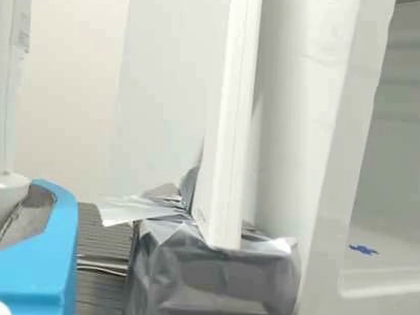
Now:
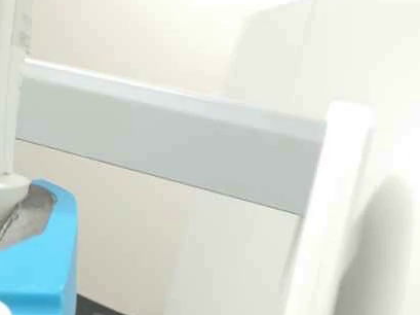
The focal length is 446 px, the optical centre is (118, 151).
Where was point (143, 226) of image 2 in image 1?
[66, 139]
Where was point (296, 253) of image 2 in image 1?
out of view
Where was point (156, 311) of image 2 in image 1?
hidden
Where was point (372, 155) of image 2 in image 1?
out of view
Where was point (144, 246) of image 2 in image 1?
[69, 157]
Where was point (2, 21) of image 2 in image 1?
moved
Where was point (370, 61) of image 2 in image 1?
out of view
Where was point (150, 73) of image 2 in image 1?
out of view
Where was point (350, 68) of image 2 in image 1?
out of view
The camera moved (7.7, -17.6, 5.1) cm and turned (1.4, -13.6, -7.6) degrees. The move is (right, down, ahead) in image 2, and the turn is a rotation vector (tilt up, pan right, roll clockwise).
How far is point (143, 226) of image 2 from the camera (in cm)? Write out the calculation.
Same point in image 1: (66, 139)
Lens distortion: small
Without the rotation = (66, 139) rotated by (-1.4, 13.6, 7.6) degrees = (173, 150)
Disparity in y = 150 - 226 = -76 px
Pixels from centre = 150 - 151 = -1 px
Depth = (focal length * move down - pixels from centre * move ahead) / disparity = (446 * (-17.6) - (-1) * 5.1) / (-76) = (-7849.6 - (-5.1)) / (-76) = -7844.5 / (-76) = 103.2 cm
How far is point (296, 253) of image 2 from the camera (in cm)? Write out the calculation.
Same point in image 1: out of view, so can't triangulate
Estimated depth ≈ 22.8 cm
